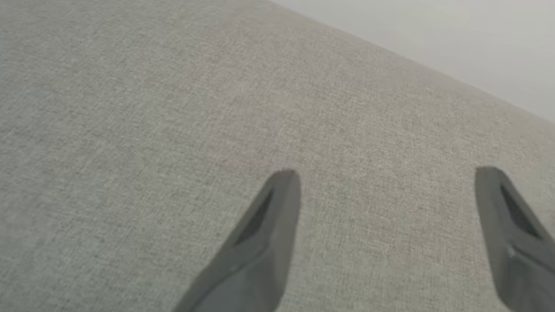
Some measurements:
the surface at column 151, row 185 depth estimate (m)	0.24
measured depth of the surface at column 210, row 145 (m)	0.27
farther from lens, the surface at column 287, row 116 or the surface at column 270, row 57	surface at column 270, row 57
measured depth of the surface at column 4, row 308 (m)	0.20
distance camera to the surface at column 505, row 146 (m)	0.33
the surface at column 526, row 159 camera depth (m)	0.32
